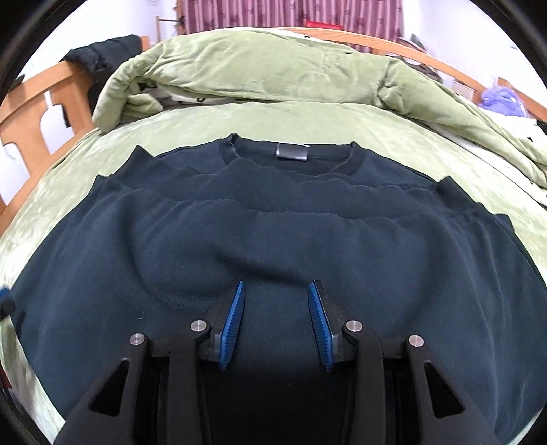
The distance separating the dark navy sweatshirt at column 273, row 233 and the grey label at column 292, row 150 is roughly 0.15 m.
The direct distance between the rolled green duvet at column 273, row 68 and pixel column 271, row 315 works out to 0.58 m.
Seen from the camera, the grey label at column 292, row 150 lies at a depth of 0.24 m.
